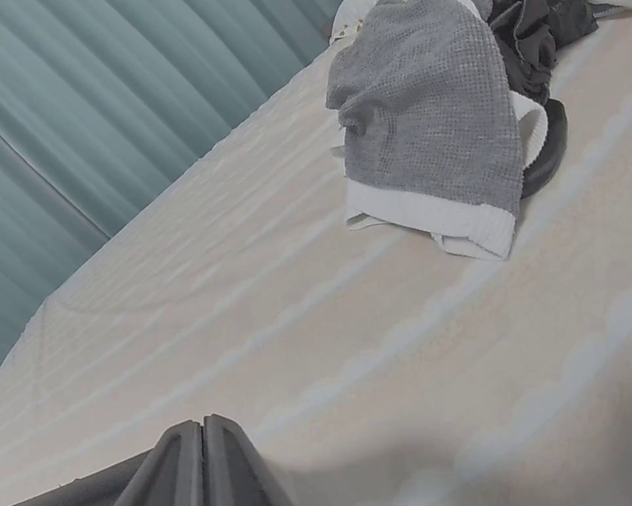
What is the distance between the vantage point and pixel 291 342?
241 millimetres

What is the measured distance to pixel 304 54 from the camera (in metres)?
1.323

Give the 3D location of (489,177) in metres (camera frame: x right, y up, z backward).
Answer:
(0.104, 0.042, -0.199)

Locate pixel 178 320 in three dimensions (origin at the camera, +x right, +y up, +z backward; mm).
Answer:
(-149, -77, -352)

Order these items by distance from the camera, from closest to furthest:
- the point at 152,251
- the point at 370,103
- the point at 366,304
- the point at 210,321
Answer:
1. the point at 366,304
2. the point at 370,103
3. the point at 210,321
4. the point at 152,251

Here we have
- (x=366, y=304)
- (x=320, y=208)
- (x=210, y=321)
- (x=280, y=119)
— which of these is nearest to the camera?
(x=366, y=304)

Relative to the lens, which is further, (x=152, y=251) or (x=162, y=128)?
(x=162, y=128)

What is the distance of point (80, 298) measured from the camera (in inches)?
29.30

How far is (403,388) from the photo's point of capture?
6.87 inches

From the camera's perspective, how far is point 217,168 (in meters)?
0.772

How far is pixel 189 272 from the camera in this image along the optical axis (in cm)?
42.9

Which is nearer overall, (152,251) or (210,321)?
(210,321)

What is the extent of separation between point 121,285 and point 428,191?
0.585m

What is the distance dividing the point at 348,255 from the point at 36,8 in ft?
5.247

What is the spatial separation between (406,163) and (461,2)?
117 millimetres

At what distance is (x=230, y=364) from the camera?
25.5cm

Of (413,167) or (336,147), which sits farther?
(336,147)

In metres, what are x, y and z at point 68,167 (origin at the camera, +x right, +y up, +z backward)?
(-1.062, 0.392, -1.185)

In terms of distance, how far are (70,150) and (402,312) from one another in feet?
4.991

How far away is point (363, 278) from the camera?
0.815 ft

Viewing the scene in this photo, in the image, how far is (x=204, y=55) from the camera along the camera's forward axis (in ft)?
3.879

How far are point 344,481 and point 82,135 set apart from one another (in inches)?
60.38

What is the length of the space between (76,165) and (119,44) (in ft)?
1.856
